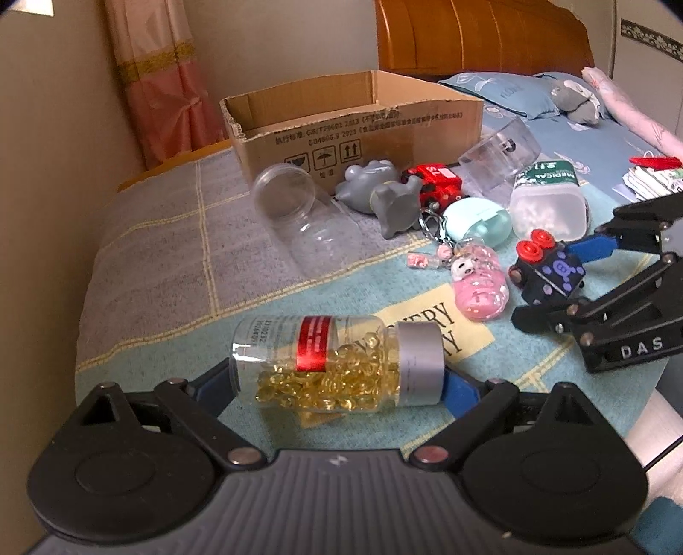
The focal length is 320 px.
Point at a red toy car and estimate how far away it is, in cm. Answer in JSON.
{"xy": [442, 188], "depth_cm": 24.2}
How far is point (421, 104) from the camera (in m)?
0.247
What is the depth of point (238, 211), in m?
0.287
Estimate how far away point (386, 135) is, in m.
0.257
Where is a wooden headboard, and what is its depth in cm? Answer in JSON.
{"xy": [423, 37], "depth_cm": 91.2}
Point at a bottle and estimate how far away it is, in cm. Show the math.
Location: (299, 363)
Edge pixels: (234, 363), (444, 363)
Size in pixels = 444 - 234 = 210 px
Real size ~ 8.4 cm
Depth = focal length * real size / size in pixels = 320 * 8.4 / 210 = 12.8 cm
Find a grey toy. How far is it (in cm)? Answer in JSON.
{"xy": [371, 189], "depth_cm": 23.6}
